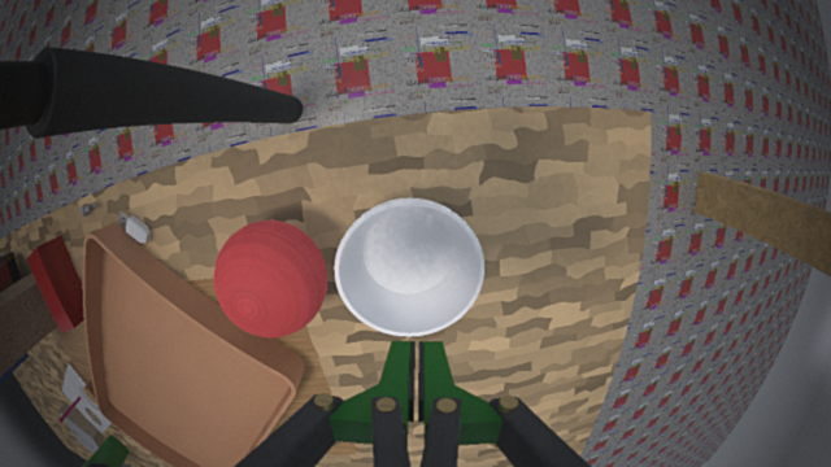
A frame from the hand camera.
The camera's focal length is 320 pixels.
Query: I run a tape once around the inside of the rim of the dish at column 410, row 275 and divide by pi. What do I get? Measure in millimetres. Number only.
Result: 77
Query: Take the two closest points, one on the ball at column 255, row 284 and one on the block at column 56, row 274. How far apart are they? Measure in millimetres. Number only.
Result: 235
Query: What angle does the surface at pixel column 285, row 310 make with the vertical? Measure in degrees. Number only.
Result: 55
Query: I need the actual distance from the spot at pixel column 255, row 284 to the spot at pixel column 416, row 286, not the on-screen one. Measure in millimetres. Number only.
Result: 105
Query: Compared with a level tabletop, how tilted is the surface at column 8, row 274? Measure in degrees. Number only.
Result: 59
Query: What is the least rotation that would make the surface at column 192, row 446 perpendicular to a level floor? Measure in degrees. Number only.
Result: 90
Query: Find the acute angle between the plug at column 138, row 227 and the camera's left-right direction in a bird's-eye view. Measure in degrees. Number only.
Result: 30
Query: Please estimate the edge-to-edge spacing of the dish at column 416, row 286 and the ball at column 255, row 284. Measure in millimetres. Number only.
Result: 5
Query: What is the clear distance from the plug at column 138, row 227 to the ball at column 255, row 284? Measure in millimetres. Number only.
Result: 92
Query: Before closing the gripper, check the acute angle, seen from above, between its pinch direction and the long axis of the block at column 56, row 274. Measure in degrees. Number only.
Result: 73
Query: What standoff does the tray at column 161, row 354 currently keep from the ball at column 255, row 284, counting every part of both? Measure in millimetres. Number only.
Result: 39
